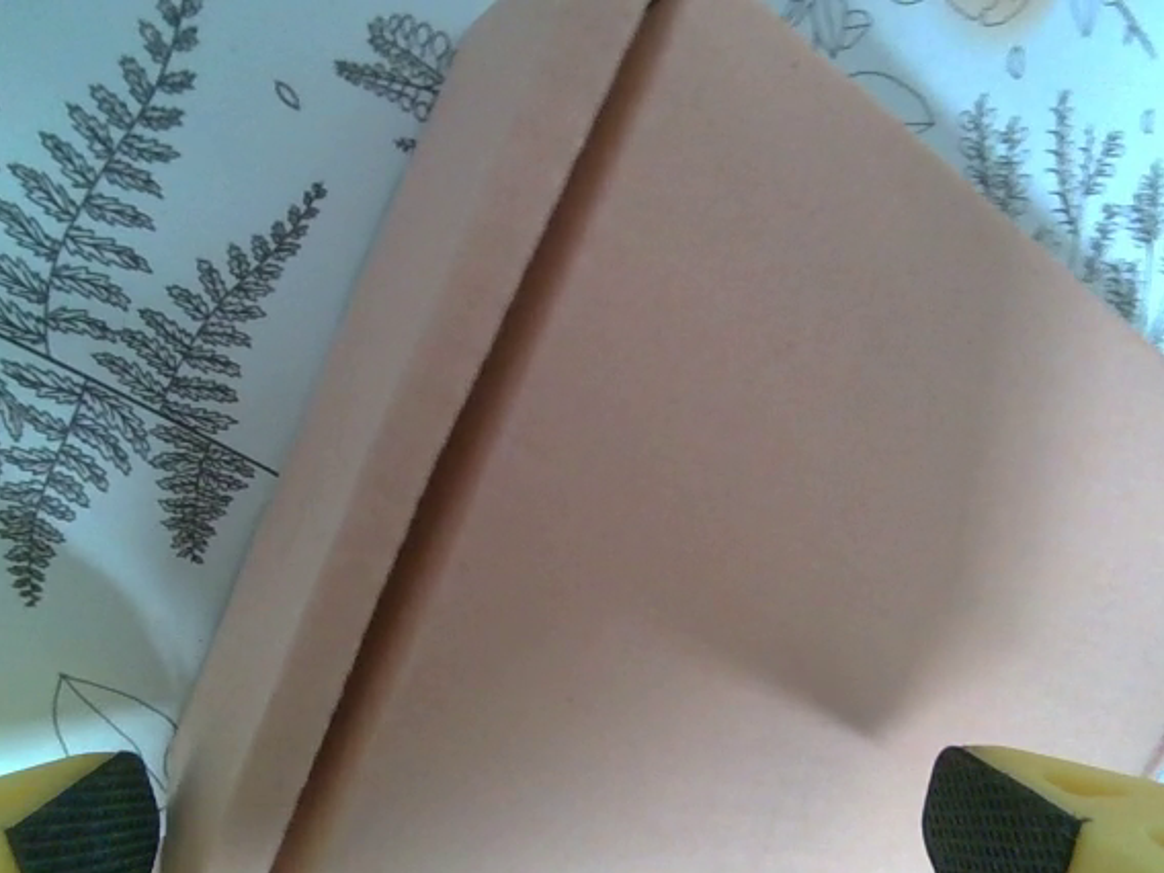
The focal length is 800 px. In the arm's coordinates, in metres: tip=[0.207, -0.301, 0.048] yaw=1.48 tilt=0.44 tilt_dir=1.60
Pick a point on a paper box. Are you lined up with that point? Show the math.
Paper box: at (792, 513)
Spot straight below the gripper: (538, 785)
Offset right in the image ≈ 0.037 m
Offset up in the image ≈ 0.026 m
Image right, in the arm's axes = (cos(yaw), sin(yaw)) = (cos(1.48), sin(1.48)) = (0.091, 0.996)
Image up, in the arm's axes = (-sin(yaw), cos(yaw)) = (-0.996, 0.091)
Move = offset right × image right + offset up × image up = 0.037 × (0.091, 0.996) + 0.026 × (-0.996, 0.091) = (-0.023, 0.039) m
Goal = tip + move = (0.207, -0.301) + (-0.023, 0.039) = (0.184, -0.262) m
Length of the move = √((-0.023)² + 0.039²) = 0.045 m
Lined up (within 0.02 m)? 0.045 ≥ 0.02, so no
